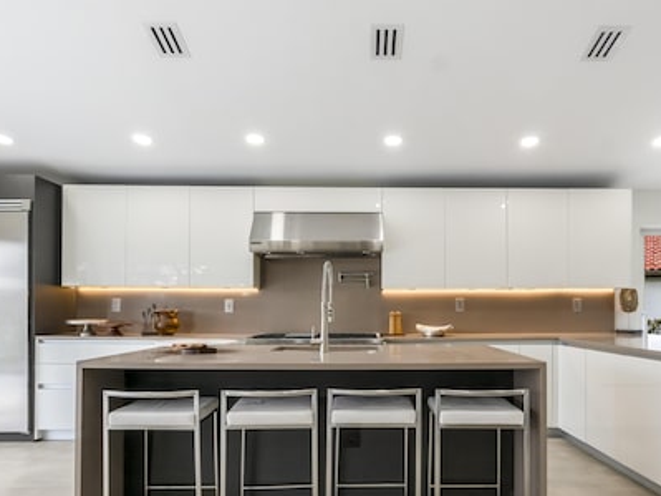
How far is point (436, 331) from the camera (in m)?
4.797
